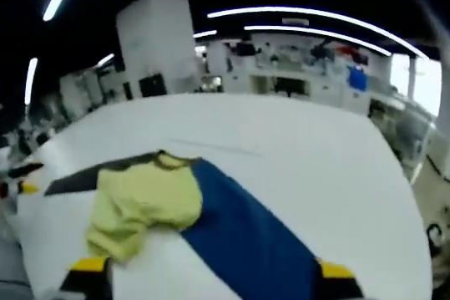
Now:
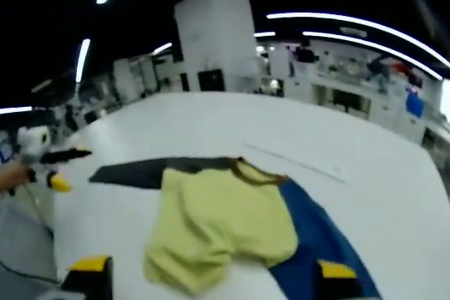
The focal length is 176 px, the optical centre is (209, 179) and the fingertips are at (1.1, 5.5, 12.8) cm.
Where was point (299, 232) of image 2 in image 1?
[205, 200]
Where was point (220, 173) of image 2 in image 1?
[144, 165]
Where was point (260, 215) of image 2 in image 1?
[172, 192]
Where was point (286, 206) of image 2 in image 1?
[196, 181]
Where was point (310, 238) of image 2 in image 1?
[217, 203]
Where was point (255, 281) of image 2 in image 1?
[168, 243]
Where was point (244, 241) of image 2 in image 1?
[157, 213]
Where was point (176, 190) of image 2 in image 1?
[107, 185]
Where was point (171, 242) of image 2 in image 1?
[101, 222]
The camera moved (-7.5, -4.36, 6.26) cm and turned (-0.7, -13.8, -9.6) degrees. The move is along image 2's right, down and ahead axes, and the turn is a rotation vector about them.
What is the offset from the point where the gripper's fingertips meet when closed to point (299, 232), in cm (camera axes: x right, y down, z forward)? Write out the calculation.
Same point in image 1: (205, 200)
Lens distortion: too large to triangulate
Depth ~ 23.2 cm
Right of the camera ~ 13.6 cm
Down from the camera ~ 8.0 cm
From the fingertips = (right, down, depth) - fingertips = (13.6, 8.0, 23.2) - (1.1, 5.5, 12.8) = (12.5, 2.5, 10.4) cm
Between the fingers? no
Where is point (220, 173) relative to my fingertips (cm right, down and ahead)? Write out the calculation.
Same point in image 1: (144, 165)
Lens distortion: too large to triangulate
Depth ~ 38.2 cm
Right of the camera = (x - centre x) * depth / focal length = (220 - 209) * 38.2 / 176 = 2.4 cm
Down from the camera = (y - centre y) * depth / focal length = (173 - 179) * 38.2 / 176 = -1.3 cm
From the fingertips = (right, down, depth) - fingertips = (2.4, -1.3, 38.2) - (1.1, 5.5, 12.8) = (1.3, -6.8, 25.4) cm
Between the fingers? no
